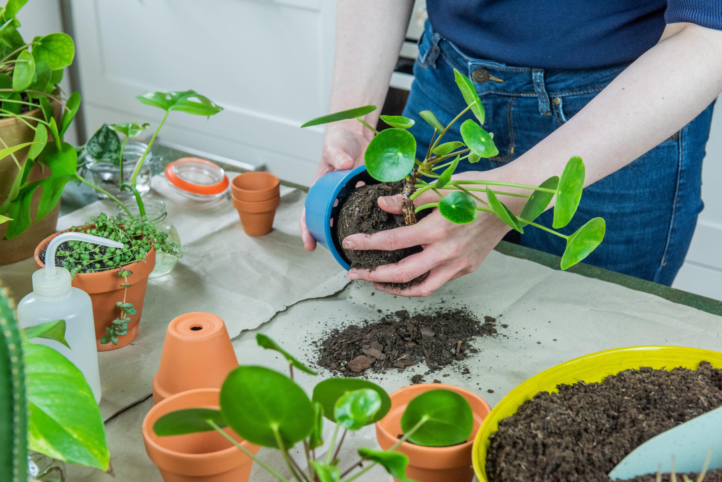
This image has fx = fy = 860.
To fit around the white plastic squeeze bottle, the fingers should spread 67 millimetres.
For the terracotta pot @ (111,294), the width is 126 millimetres.
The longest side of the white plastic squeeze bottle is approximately 149 millimetres.
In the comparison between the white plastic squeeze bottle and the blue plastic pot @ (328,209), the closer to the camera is the white plastic squeeze bottle.
